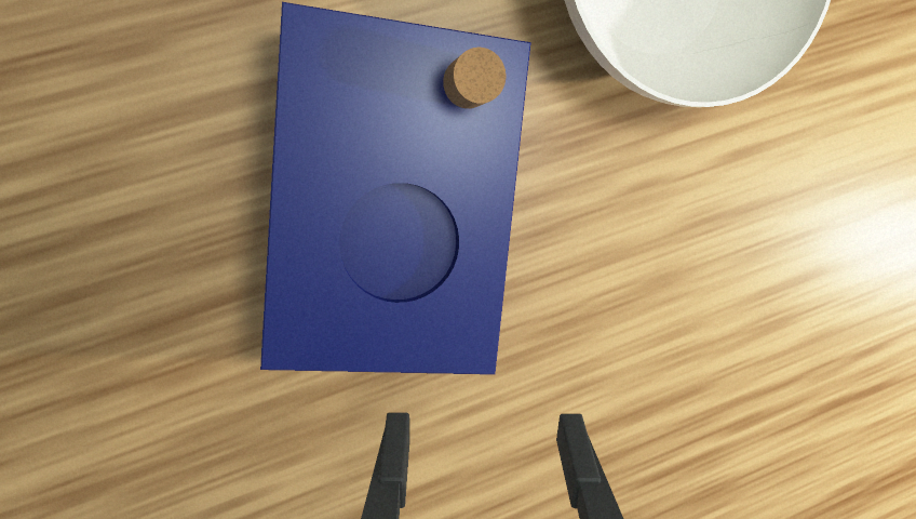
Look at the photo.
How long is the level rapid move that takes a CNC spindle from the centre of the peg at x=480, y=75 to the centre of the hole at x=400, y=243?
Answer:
Roughly 2 in.
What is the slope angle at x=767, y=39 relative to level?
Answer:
Roughly 56°.
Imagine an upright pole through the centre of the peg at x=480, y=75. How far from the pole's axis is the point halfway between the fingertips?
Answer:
Roughly 3 in.
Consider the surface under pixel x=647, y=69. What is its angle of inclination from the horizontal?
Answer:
Roughly 40°.
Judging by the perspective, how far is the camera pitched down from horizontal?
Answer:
Roughly 75°.
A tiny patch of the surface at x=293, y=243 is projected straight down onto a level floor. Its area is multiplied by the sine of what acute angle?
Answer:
Roughly 90°.
